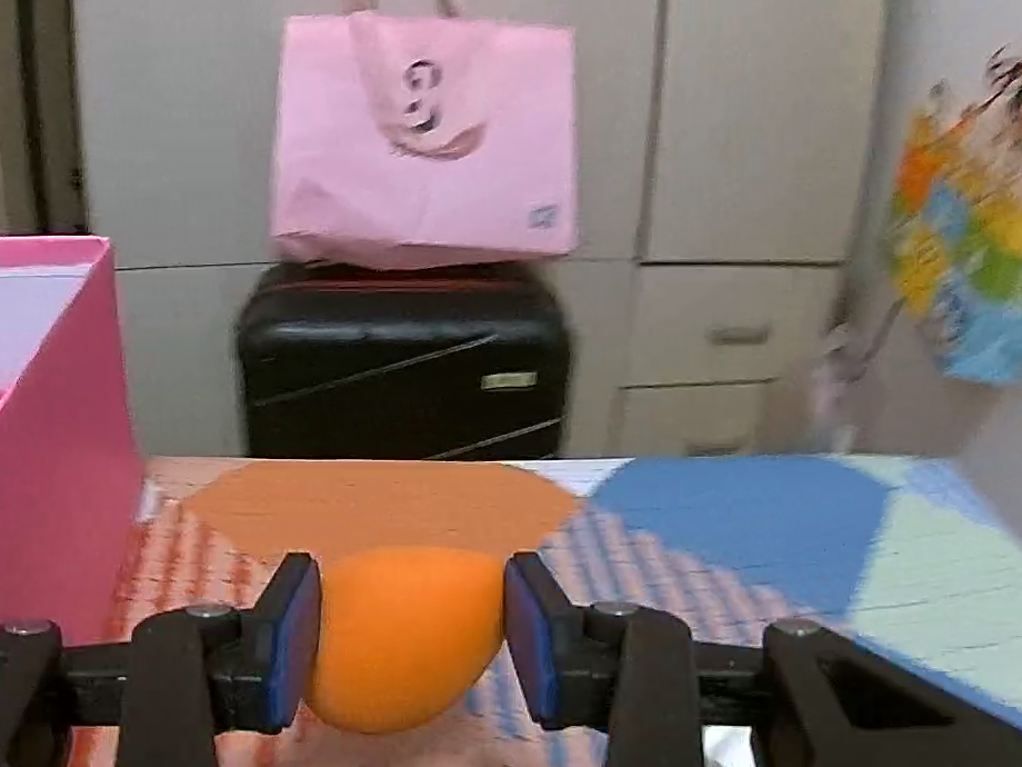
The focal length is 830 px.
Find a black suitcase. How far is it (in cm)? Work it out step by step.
Pixel: (401, 361)
Endpoints: (237, 362), (573, 362)
Size in pixels = 573 - 237 = 336 px
True size ≈ 34.6 cm
Distance = focal length · true size / size in pixels = 830 · 34.6 / 336 = 85.5 cm
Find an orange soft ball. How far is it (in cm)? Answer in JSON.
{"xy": [401, 639], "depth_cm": 14.6}
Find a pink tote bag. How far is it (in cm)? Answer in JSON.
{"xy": [423, 139], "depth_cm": 83.9}
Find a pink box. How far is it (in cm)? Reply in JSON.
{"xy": [29, 495], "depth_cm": 18.8}
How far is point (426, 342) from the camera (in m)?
0.83
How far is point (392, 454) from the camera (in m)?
0.87
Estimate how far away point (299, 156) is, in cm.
83.3
